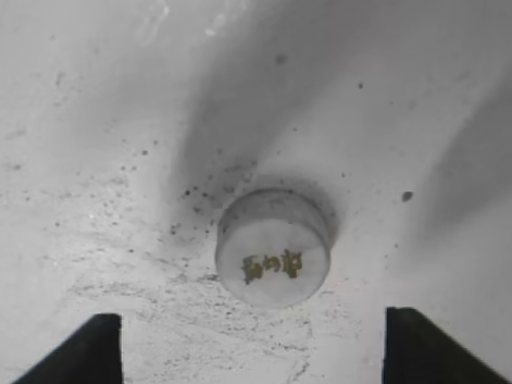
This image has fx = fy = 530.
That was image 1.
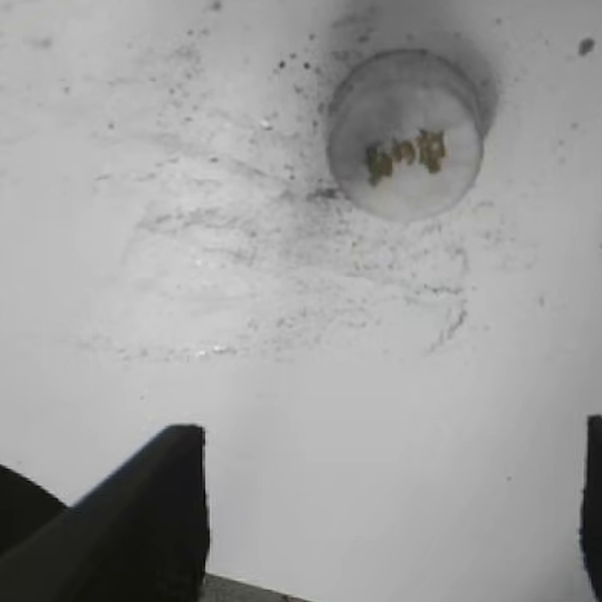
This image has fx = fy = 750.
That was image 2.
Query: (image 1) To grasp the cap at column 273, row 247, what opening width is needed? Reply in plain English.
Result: Looks like 2.7cm.
